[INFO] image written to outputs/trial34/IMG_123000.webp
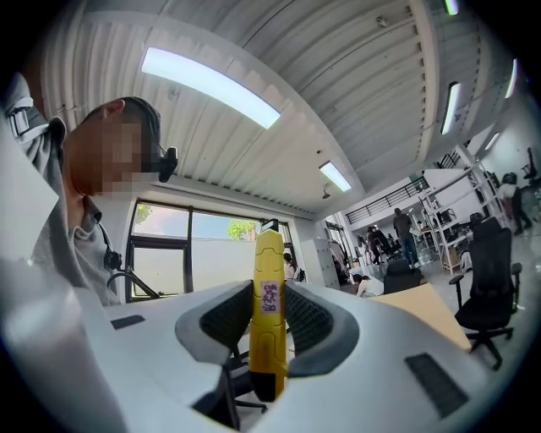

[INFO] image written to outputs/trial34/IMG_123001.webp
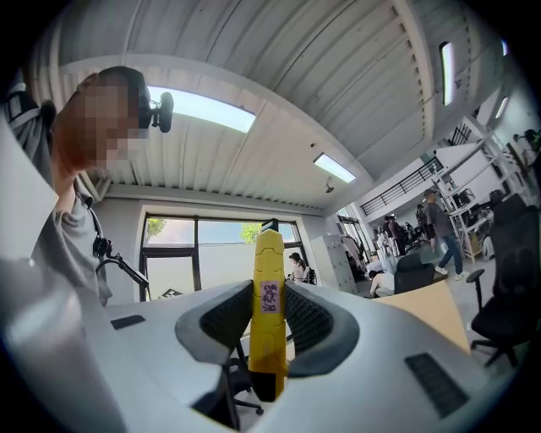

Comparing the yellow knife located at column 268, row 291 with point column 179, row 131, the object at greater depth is point column 179, row 131.
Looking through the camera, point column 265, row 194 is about 9.3 feet away.
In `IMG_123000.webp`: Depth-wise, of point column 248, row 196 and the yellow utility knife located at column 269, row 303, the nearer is the yellow utility knife located at column 269, row 303.
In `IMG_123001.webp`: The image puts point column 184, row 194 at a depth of 6.7 feet.
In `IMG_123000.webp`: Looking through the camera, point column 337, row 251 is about 13.7 feet away.
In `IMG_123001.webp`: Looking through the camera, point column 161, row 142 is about 3.9 feet away.
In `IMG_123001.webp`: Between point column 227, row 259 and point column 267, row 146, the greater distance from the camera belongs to point column 227, row 259.
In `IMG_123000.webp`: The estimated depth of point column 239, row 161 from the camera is 6.1 feet.
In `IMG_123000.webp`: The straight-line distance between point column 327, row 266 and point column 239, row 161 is 10.5 feet.
